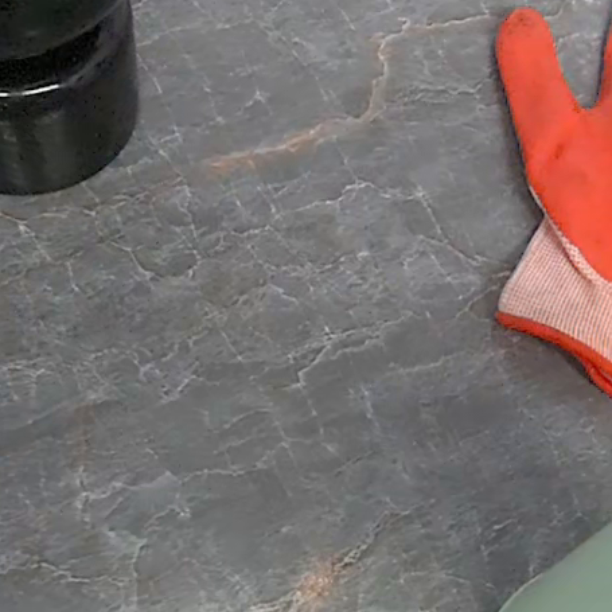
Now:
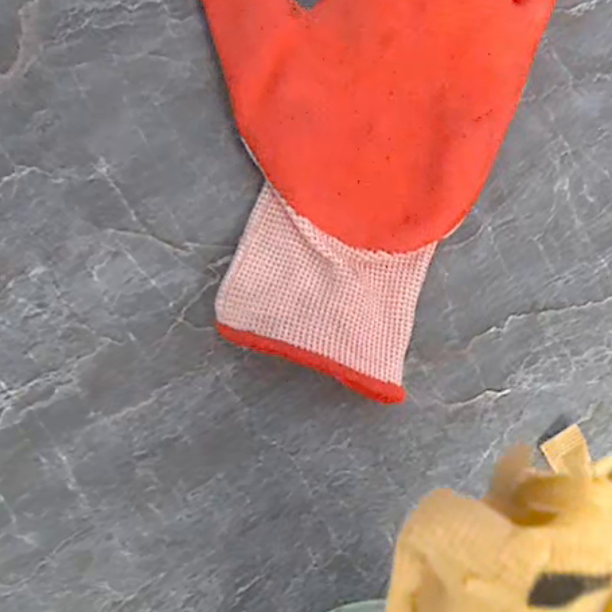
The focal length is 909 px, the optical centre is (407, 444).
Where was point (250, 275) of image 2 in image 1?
[530, 280]
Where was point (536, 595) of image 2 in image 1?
out of view
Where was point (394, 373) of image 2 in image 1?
out of view
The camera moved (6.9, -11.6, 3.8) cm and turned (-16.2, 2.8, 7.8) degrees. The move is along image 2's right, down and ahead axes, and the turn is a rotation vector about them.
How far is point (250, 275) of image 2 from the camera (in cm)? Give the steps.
Same point in image 1: (530, 280)
Lens distortion: small, but non-square pixels can throw off triangulation
Estimated depth ≈ 30.5 cm
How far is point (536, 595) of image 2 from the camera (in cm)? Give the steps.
Same point in image 1: out of view, so can't triangulate
Estimated depth ≈ 10.4 cm
